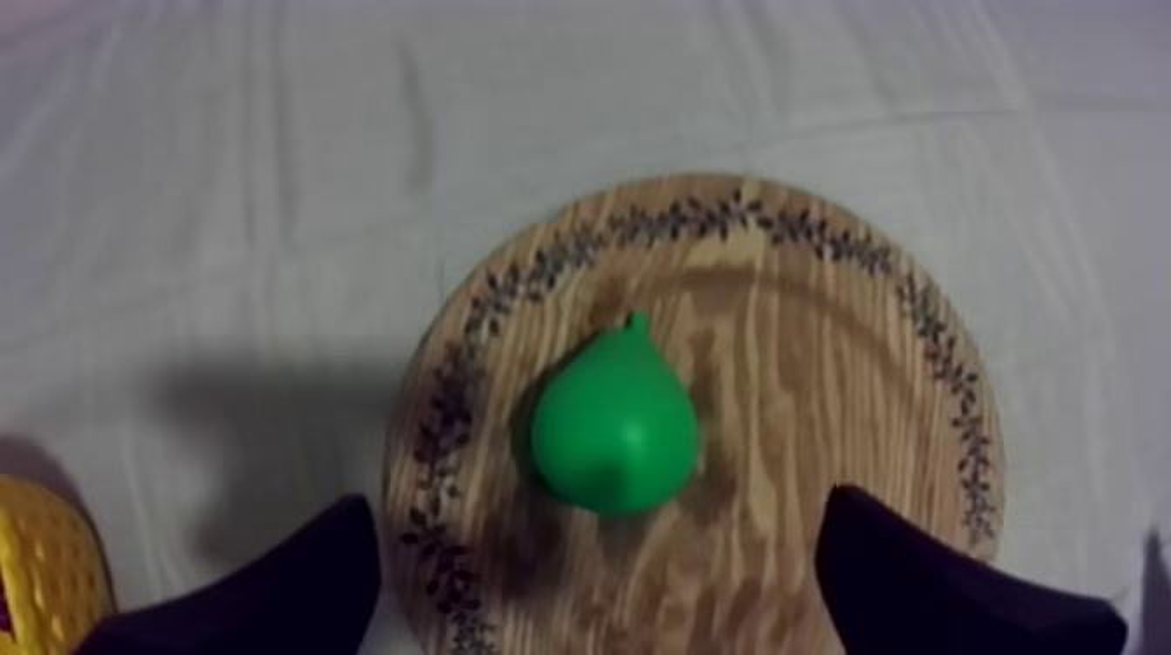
Query: What's the minimum gripper opening that fits around the pear? Answer in m.
Result: Approximately 0.076 metres
Query: What's the distance to the board from the camera position? Answer in m.
Result: Approximately 0.346 metres
Query: How far is the pear from me, looking through this camera? Answer in m.
Result: Approximately 0.290 metres
Query: how far between the basket at x=44, y=567 and the pear at x=612, y=424
Answer in m.
Result: Approximately 0.258 metres
